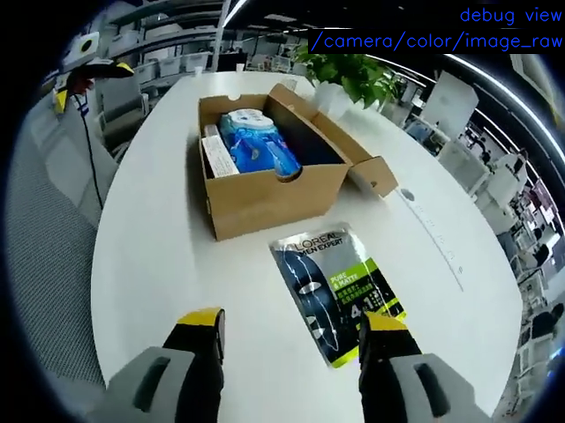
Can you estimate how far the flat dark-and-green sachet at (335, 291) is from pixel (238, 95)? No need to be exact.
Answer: Around 74 centimetres.
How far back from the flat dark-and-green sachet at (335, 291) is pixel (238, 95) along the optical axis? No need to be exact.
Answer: Around 38 centimetres.
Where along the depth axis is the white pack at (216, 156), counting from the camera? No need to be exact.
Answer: Around 20 centimetres.
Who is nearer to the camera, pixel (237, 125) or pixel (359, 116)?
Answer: Pixel (237, 125).
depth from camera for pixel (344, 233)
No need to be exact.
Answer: Around 25 centimetres.
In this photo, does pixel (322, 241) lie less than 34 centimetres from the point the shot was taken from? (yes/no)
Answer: Yes.
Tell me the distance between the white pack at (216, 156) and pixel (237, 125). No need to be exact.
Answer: Around 12 centimetres.
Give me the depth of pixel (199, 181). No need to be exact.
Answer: Around 26 centimetres.
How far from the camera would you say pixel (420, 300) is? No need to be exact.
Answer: Around 21 centimetres.
